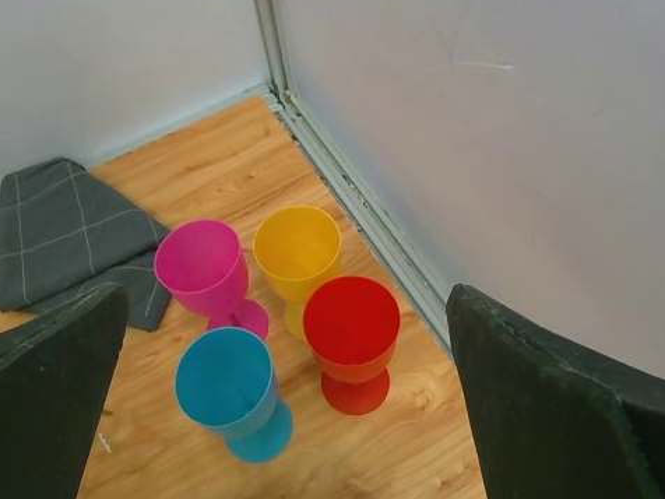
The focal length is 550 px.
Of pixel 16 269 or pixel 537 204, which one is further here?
pixel 16 269

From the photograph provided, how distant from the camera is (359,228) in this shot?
73.8cm

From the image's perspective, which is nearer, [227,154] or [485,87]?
[485,87]

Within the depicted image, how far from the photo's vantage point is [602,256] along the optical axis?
392 mm

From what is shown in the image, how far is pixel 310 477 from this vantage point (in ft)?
1.829

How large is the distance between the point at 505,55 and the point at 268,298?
0.402 meters

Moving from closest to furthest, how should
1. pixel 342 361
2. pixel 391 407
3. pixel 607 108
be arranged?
1. pixel 607 108
2. pixel 342 361
3. pixel 391 407

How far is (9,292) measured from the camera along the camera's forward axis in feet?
2.172

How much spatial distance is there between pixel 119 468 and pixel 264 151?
458mm

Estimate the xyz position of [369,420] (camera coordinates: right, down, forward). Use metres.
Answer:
(0.038, 0.180, 0.583)

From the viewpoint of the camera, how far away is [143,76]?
781 millimetres

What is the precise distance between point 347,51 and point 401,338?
0.338m

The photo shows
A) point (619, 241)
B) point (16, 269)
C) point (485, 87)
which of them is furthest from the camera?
point (16, 269)

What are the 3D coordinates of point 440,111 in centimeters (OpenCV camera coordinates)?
(9.9, -12.7, 49.8)

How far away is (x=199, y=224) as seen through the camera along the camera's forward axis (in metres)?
0.538

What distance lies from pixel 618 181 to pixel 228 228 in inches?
13.30

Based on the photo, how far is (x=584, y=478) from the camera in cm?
8.1

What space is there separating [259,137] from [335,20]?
0.249m

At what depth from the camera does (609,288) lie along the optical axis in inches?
15.82

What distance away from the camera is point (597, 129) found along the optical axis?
33.8 cm

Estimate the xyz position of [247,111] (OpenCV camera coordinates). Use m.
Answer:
(-0.134, -0.219, 0.846)

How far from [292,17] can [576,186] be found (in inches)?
19.85

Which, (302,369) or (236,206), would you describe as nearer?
(302,369)
